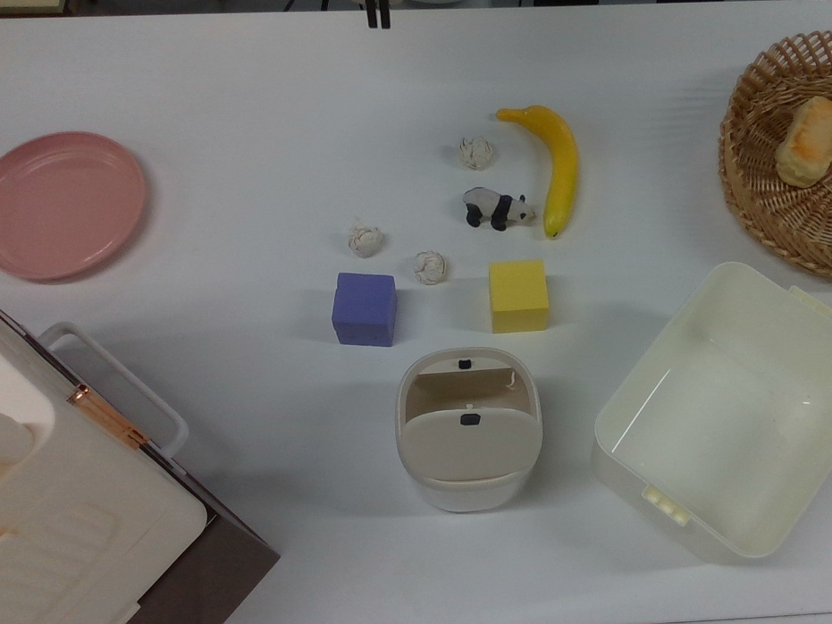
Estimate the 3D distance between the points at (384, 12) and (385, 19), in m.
0.009
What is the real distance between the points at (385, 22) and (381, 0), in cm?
2.5
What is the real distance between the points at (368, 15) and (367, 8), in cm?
0.8
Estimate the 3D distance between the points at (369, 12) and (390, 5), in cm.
1.8
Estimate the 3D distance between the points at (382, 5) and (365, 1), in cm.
1.4
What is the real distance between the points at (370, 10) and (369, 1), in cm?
1.0
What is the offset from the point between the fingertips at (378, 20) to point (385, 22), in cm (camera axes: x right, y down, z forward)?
0.8, 0.7, -1.2
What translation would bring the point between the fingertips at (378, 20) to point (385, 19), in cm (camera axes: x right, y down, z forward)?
0.8, 0.5, -1.5
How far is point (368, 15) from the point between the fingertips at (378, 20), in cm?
2.1
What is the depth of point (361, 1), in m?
0.640
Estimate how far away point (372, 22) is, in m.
0.657
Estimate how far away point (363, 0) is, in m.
0.640
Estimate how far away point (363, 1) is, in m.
0.640
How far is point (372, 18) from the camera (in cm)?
65.3
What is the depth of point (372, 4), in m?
0.642
